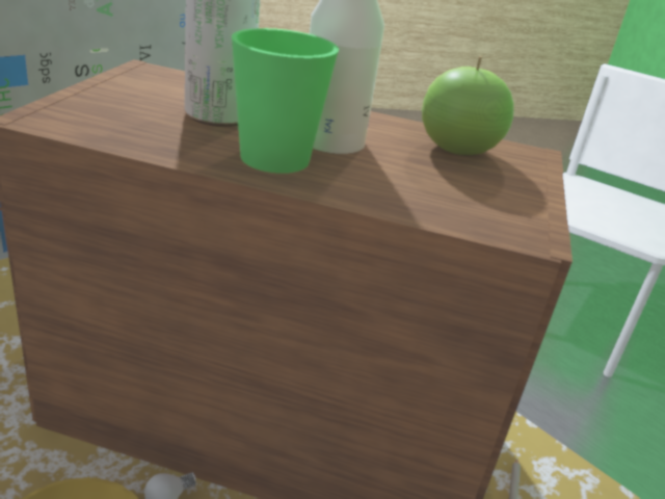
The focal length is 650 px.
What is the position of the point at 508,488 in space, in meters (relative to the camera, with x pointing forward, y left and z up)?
(0.603, -0.163, -0.221)

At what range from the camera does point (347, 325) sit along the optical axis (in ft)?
1.466

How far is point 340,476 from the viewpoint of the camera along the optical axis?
519 millimetres

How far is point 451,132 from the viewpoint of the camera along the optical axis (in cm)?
48.2

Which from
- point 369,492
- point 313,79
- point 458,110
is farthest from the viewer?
point 369,492

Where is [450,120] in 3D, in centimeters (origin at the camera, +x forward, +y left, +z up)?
(47.8, -8.7, 9.5)

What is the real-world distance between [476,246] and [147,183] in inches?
8.65

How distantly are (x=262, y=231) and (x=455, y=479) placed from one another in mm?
238

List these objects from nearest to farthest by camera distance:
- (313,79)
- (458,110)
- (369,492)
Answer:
1. (313,79)
2. (458,110)
3. (369,492)

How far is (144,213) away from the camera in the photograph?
0.448 metres

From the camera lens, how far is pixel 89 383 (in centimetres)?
54.6

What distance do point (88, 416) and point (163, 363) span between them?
112mm

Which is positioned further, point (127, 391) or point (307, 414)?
point (127, 391)

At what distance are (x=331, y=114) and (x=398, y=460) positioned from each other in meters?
0.263

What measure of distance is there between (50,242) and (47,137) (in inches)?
3.33

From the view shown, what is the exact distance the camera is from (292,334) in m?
0.463

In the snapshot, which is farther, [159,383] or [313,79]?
[159,383]

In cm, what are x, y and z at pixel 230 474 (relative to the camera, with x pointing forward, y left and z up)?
(55.4, 8.7, -19.2)

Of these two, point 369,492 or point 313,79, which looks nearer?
point 313,79

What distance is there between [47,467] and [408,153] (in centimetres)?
40.4

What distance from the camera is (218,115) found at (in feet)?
1.603

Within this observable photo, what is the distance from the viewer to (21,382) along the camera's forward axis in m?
0.638

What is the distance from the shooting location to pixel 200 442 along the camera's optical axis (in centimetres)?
54.4
